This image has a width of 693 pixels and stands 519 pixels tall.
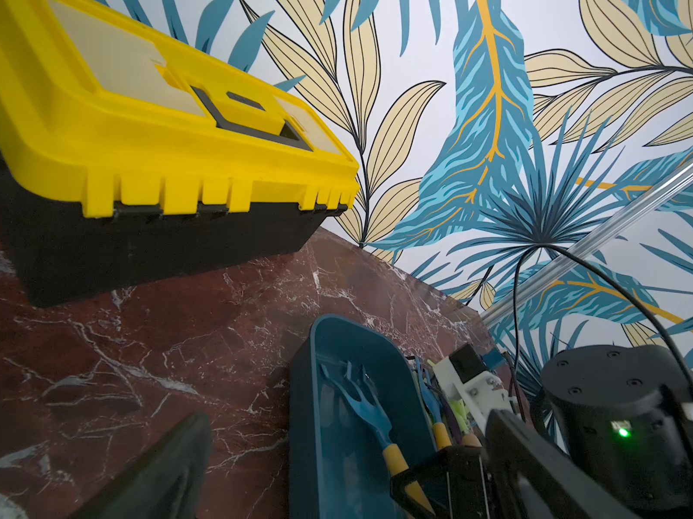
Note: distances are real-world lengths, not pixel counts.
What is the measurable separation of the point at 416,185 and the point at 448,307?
356 mm

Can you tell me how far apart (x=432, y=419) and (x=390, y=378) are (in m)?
0.082

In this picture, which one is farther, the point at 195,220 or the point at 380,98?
the point at 380,98

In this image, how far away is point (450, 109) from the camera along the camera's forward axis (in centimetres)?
52.9

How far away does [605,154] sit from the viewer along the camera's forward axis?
0.651 meters

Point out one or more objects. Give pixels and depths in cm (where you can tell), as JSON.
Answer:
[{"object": "toolbox", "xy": [157, 134], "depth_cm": 18.5}, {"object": "storage box", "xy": [324, 458]}, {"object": "rake", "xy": [357, 406], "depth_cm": 36.5}]

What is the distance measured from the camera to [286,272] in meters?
0.460

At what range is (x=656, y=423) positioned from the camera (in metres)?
0.146

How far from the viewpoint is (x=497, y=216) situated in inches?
27.87

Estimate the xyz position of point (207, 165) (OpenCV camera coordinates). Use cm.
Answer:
(-10.7, -6.7, 22.4)

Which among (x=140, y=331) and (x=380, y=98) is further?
(x=380, y=98)

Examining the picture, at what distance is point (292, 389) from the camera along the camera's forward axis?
12.51 inches

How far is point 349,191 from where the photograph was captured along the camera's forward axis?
1.354 feet

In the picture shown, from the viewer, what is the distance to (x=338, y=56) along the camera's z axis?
0.449 metres

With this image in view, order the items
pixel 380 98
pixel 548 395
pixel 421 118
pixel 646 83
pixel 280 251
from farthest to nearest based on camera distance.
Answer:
pixel 646 83 > pixel 421 118 > pixel 380 98 > pixel 280 251 > pixel 548 395

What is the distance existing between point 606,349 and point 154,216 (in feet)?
1.029

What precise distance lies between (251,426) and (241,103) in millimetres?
300

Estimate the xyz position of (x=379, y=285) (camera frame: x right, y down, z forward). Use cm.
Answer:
(7.1, 5.3, 62.6)
